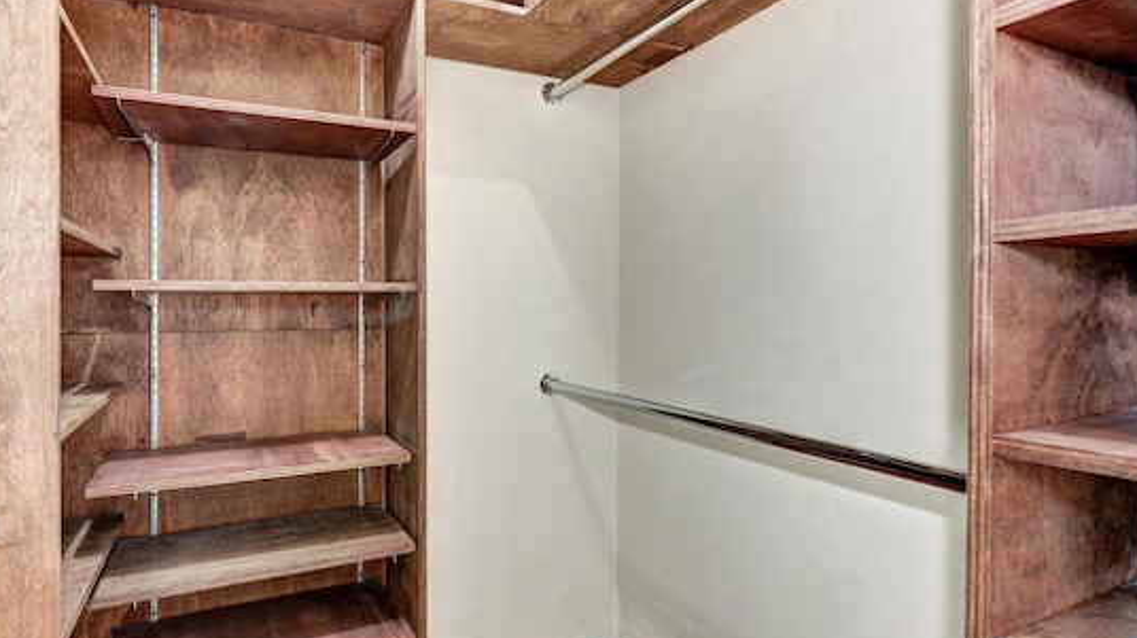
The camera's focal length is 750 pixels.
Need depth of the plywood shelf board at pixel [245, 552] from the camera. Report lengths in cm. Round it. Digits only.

174

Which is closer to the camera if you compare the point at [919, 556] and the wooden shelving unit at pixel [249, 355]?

point at [919, 556]

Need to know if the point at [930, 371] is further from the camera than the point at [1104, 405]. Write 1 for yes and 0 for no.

1

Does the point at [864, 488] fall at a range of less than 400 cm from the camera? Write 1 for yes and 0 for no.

1

